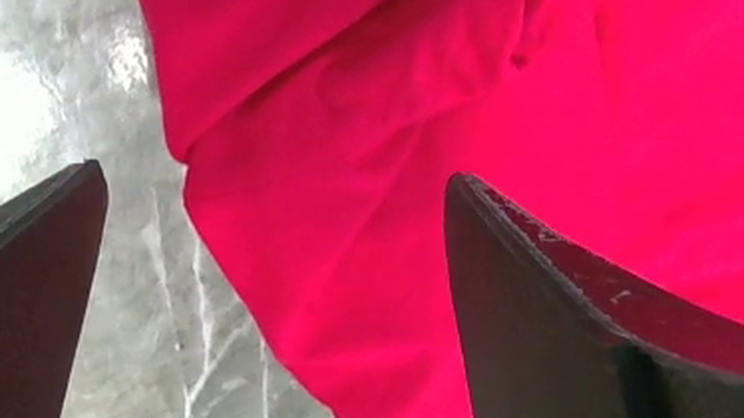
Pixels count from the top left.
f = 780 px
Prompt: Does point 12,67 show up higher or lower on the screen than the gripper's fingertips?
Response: higher

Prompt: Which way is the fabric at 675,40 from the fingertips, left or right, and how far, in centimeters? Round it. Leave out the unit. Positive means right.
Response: +13

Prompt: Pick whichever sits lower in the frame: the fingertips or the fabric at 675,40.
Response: the fingertips

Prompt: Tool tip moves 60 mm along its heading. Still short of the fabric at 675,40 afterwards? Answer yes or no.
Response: yes

